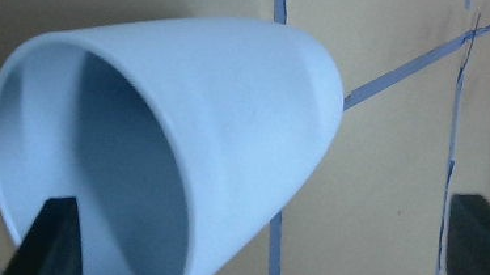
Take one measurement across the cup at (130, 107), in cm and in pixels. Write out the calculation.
Real size ≈ 8.0 cm
Endpoints: (58, 31), (252, 236)
Apparent size = √((252 - 58)² + (236 - 31)²) = 282 px
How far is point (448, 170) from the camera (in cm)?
47.9
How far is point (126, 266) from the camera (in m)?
0.190
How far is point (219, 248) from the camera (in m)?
0.161
